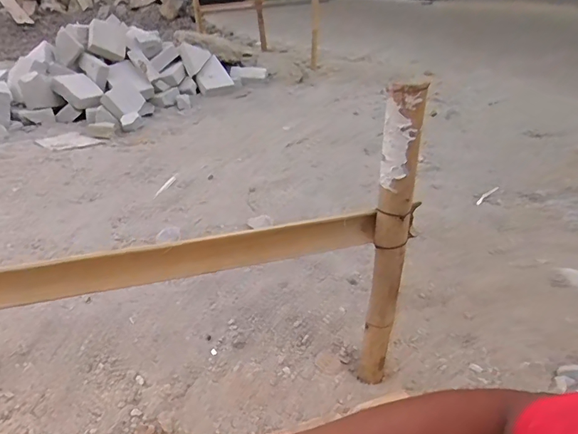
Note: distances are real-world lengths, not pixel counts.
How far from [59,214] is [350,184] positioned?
1013mm

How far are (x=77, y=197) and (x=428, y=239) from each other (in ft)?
3.92

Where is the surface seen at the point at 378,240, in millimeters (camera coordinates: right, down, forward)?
(142, 39, 714)

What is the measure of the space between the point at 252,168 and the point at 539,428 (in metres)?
1.53

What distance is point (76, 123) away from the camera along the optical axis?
8.533ft

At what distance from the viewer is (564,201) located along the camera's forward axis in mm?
1511

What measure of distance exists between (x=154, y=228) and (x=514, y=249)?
1.01 metres

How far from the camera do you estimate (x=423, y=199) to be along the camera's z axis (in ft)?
4.85

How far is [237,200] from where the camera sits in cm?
150.4

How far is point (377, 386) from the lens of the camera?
2.718 feet

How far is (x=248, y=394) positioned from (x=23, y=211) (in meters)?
1.05

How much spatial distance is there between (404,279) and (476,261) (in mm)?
211

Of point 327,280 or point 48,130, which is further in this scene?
point 48,130

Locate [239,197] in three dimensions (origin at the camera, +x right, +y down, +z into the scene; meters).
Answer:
(-0.176, -0.066, 1.521)

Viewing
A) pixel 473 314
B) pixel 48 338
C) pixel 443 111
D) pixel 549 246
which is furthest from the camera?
pixel 443 111

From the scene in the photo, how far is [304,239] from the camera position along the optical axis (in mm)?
663

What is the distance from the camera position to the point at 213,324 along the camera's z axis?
920 mm

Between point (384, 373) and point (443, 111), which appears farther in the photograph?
point (443, 111)

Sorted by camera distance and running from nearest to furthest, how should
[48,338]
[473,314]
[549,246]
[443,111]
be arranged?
1. [48,338]
2. [473,314]
3. [549,246]
4. [443,111]

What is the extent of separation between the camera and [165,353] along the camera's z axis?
0.84m

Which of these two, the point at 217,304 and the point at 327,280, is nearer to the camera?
the point at 217,304

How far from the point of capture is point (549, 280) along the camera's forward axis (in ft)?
3.63

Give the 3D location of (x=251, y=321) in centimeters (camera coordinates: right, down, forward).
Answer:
(-8.3, 22.9, 93.6)
